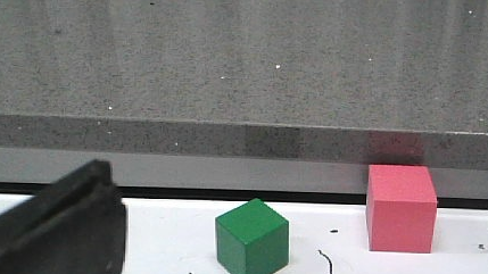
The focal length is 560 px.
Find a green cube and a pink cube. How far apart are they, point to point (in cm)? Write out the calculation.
Green cube: at (250, 232), depth: about 48.1 cm
Pink cube: at (399, 198), depth: about 51.5 cm
Offset across the image: about 13.5 cm
Depth offset = 51.5 - 48.1 = 3.4 cm
Total distance = sqrt(offset across the image^2 + depth offset^2) = sqrt(13.5^2 + 3.4^2) = 13.9 cm
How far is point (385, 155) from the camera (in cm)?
57.6
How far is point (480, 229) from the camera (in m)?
0.57
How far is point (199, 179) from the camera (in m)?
0.59
